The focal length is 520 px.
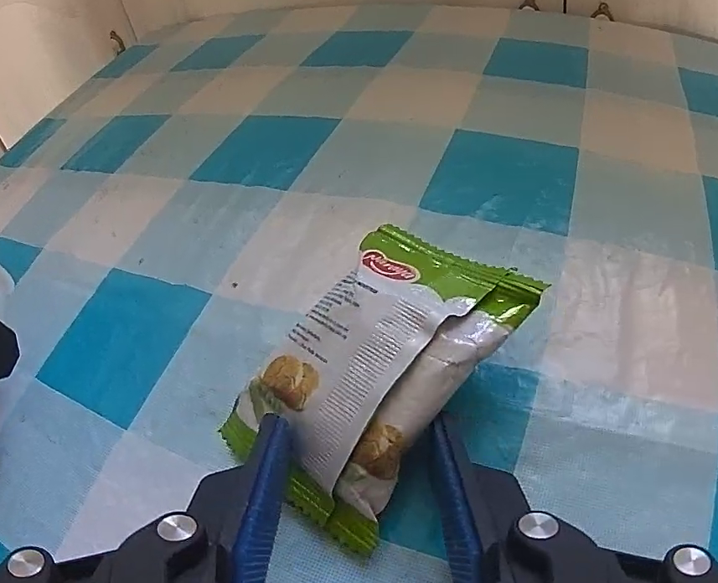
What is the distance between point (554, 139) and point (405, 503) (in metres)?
0.163

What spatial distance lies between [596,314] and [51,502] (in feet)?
0.589

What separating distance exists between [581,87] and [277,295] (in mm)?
186

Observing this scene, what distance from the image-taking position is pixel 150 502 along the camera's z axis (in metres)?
0.129

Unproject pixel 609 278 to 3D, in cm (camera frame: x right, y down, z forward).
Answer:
(8.1, -0.4, 15.3)

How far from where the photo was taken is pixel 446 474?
9.8cm

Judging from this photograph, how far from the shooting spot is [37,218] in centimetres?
23.9

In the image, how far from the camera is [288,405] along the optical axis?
121 millimetres

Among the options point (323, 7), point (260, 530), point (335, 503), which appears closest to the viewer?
point (260, 530)

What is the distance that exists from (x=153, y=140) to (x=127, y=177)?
0.034m

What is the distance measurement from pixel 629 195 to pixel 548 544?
0.150 m

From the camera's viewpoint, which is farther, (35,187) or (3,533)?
(35,187)

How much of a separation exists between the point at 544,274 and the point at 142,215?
6.68 inches

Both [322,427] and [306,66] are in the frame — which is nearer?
[322,427]

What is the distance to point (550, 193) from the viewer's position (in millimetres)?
183

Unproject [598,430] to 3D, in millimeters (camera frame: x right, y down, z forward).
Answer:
(63, 36, 122)

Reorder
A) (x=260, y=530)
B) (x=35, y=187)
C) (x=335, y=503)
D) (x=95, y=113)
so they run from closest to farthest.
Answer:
(x=260, y=530)
(x=335, y=503)
(x=35, y=187)
(x=95, y=113)

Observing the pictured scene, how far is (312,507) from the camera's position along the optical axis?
4.55 inches

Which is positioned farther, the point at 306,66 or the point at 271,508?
the point at 306,66

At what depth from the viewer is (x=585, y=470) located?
0.381 ft

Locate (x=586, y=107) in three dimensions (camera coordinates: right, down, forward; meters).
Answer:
(0.108, -0.089, 0.220)

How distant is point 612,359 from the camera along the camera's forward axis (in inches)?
5.30

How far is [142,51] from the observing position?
1.258ft
